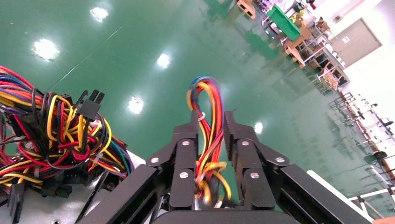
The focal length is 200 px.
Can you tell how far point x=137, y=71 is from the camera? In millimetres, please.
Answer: Roughly 1632 mm.
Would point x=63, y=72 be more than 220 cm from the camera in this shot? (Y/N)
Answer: N
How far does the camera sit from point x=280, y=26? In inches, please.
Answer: 205.7 in or so.
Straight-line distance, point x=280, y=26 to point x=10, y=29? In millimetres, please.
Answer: They're about 5453 mm apart.
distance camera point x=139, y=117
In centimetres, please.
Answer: Close to 142.7 cm.
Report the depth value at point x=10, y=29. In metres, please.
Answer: Approximately 1.184 m.
